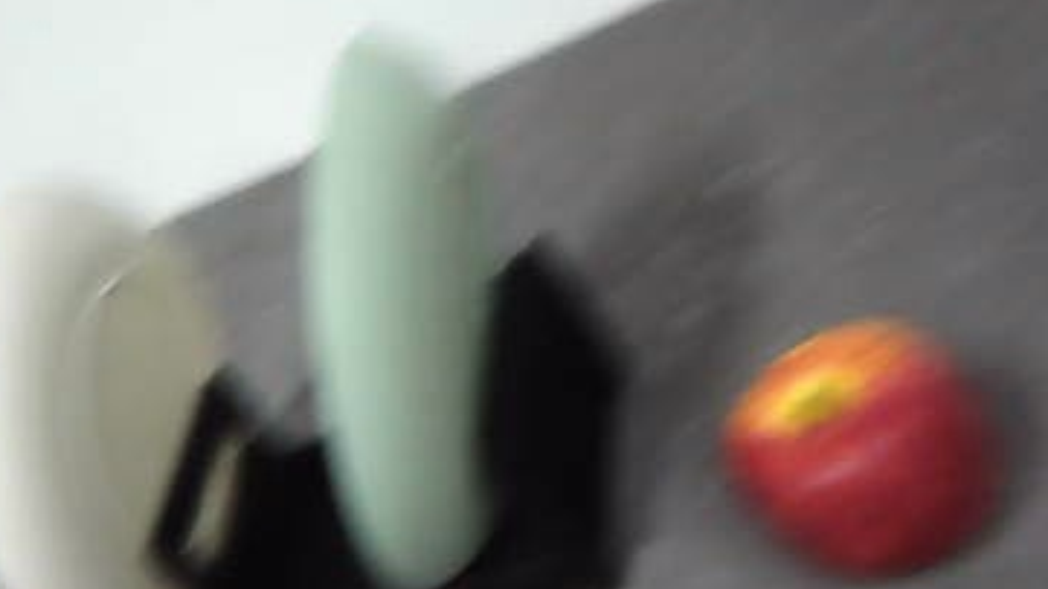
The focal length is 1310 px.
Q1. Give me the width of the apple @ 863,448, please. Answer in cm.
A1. I'd estimate 7.1 centimetres.

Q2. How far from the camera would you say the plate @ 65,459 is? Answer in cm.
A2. 46.9 centimetres from the camera.

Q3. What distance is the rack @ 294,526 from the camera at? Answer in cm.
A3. Somewhere near 57.7 centimetres.

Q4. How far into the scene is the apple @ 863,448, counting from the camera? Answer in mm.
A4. About 374 millimetres from the camera.

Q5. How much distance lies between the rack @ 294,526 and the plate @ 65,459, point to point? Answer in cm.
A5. About 13.3 centimetres, straight-line.

